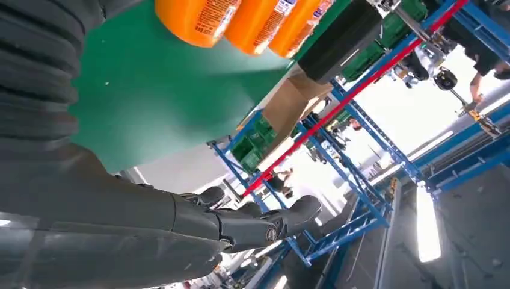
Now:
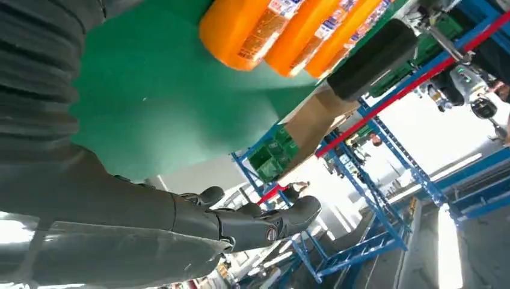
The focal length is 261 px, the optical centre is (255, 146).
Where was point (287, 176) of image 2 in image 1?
[265, 160]
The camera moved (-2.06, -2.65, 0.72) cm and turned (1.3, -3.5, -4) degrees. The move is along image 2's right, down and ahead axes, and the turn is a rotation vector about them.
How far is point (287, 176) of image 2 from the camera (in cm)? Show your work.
Match in image 1: (265, 160)
Lens distortion: small
Corrected for the turn = (265, 160) rotated by (-1.3, 3.5, 4) degrees = (280, 167)
Parallax in y = 167 - 176 = -9 px, too small to triangulate
Estimated depth ≈ 82.4 cm
